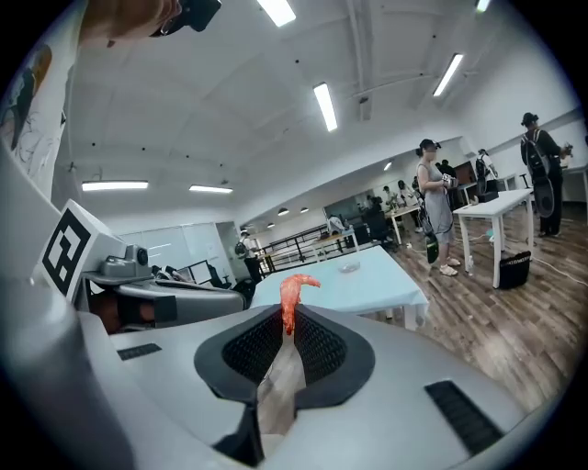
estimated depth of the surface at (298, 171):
13 feet
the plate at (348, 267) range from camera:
3 feet
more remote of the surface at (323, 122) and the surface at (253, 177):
The surface at (253, 177)
